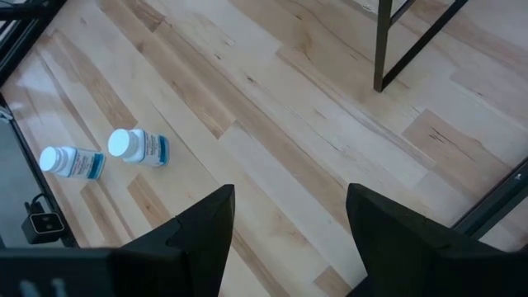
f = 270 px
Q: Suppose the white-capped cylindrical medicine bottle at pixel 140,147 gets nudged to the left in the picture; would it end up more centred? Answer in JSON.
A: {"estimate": "no"}
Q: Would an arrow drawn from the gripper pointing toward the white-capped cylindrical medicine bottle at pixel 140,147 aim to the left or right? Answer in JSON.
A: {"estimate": "left"}
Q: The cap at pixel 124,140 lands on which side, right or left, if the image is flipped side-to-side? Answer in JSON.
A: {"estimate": "right"}
